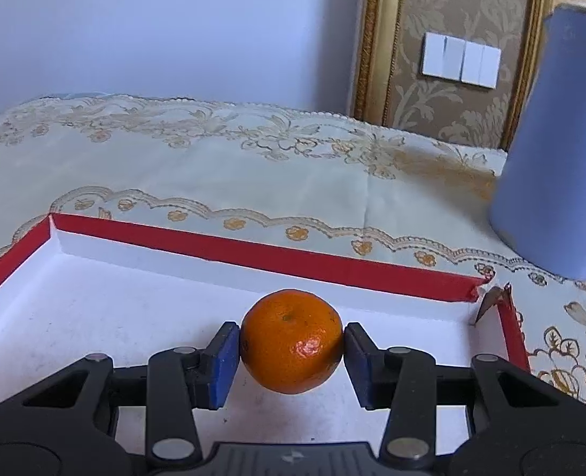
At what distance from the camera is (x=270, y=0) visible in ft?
2.489

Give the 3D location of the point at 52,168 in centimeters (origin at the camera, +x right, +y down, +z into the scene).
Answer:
(-27.8, -8.0, 39.8)

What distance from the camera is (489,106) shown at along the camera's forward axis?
0.770 m

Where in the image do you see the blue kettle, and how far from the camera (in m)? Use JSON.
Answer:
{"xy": [585, 147], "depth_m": 0.249}

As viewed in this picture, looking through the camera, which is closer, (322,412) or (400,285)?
(322,412)

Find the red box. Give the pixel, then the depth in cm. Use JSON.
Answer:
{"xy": [211, 249], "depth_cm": 25.1}

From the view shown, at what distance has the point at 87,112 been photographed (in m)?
0.558

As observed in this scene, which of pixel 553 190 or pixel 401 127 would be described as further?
pixel 401 127

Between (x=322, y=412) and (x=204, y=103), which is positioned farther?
(x=204, y=103)

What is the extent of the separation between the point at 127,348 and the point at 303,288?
0.373 ft

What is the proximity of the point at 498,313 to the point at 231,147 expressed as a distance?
346mm

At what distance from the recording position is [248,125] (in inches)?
20.54

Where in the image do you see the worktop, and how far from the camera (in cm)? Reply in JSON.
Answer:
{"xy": [243, 158], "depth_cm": 43.2}

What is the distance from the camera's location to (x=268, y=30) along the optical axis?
796 mm

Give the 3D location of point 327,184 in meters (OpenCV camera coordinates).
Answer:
(0.034, -0.054, 0.399)

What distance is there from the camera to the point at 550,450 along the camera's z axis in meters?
0.049

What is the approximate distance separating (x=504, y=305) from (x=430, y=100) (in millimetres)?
672

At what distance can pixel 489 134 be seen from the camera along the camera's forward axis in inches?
31.72

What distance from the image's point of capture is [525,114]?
1.019 ft

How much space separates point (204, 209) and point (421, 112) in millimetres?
619
